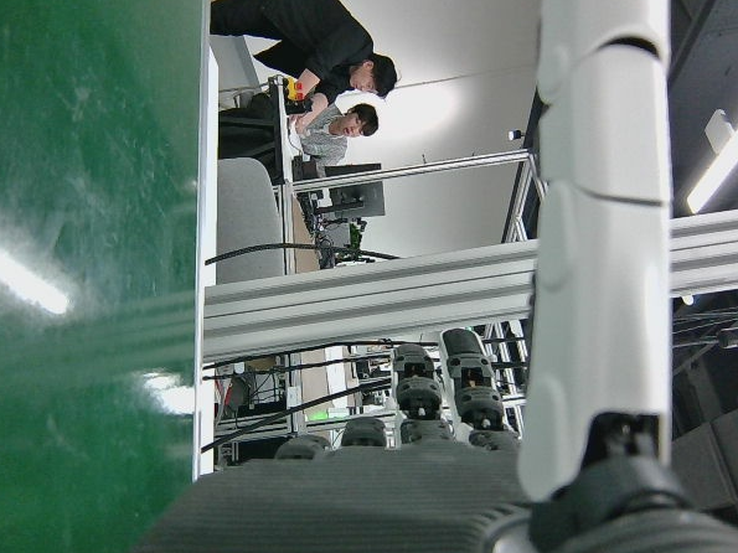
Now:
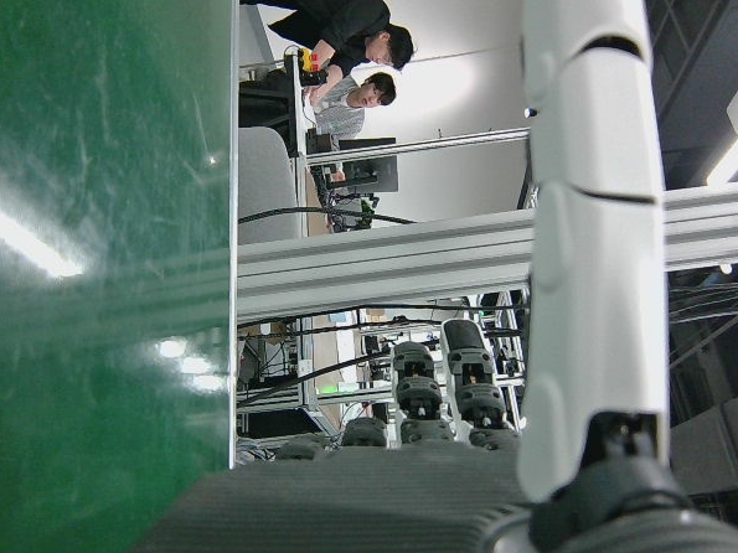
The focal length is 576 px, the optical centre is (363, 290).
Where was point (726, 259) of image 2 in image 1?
[689, 290]
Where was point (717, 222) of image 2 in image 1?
[679, 254]
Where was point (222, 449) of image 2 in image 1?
hidden
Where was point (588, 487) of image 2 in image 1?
on the gripper
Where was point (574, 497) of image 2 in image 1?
on the gripper
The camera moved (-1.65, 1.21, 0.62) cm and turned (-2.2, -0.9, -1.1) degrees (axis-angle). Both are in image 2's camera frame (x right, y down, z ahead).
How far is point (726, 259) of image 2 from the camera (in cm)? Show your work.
In image 1: (689, 290)
Lens distortion: small
With the camera's turn undone = (689, 290) rotated by (2.2, 0.9, 1.1) degrees = (701, 274)
Disparity in x = 701 − 726 = -25 px
Pixels from centre = 701 − 363 = 338 px
Depth = (focal length × move right − pixels from centre × move ahead) / disparity = (576 × (-1.65) − 338 × 0.62) / (-25) = (-950.4 − 209.56) / (-25) = -1159.96 / (-25) = 46.4 cm
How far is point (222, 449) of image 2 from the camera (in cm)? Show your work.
In image 1: hidden, so can't triangulate
Depth ≈ 28.3 cm
